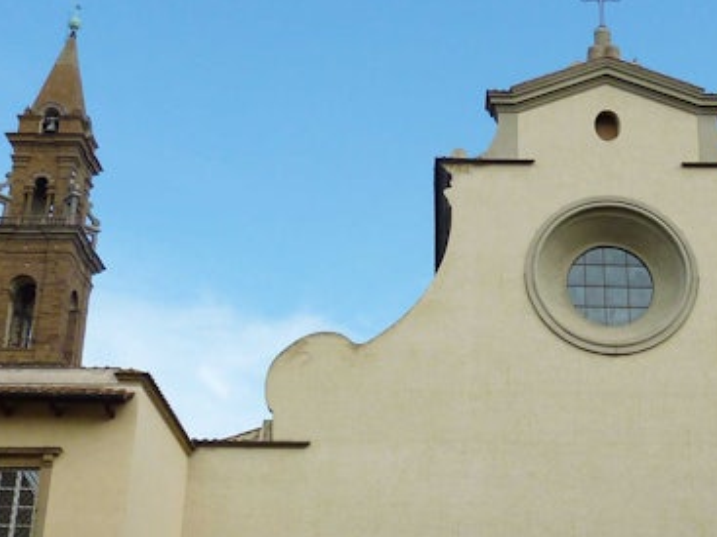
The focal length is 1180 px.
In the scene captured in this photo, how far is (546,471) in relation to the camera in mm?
22592

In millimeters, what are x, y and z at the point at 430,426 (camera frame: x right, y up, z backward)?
(1433, -3133, -23098)

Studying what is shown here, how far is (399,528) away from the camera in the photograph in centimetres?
2228

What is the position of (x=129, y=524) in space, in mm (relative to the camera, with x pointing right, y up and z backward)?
(-3822, -4280, -19502)

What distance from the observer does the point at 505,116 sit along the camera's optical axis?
85.5 ft

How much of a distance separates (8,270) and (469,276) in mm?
17787

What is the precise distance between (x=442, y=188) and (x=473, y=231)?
6.21ft

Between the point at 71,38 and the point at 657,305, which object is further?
the point at 71,38

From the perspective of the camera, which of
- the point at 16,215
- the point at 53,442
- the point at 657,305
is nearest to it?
the point at 53,442

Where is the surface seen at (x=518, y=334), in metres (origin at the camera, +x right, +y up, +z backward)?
(3.26, -1.36, -23.84)

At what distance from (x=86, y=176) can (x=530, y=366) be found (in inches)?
800

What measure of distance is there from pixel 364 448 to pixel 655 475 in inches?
224

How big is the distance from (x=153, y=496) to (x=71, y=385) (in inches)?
100

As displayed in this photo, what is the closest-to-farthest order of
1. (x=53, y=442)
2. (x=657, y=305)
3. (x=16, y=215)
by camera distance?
(x=53, y=442)
(x=657, y=305)
(x=16, y=215)

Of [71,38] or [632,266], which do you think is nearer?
[632,266]

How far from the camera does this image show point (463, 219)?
25.1 m

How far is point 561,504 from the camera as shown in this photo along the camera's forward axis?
22357 millimetres

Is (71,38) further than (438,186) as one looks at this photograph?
Yes

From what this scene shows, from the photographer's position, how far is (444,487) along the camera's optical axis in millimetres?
22563

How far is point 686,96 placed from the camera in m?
25.8

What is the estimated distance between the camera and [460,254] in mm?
24743

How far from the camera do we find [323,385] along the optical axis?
77.5 feet

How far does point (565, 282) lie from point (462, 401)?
3.78 meters
